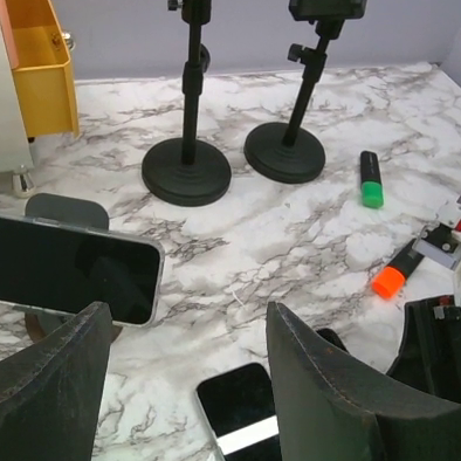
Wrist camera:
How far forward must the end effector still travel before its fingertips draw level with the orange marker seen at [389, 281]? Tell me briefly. Still 22.0cm.
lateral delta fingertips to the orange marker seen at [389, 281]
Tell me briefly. It comes to 20.4cm right.
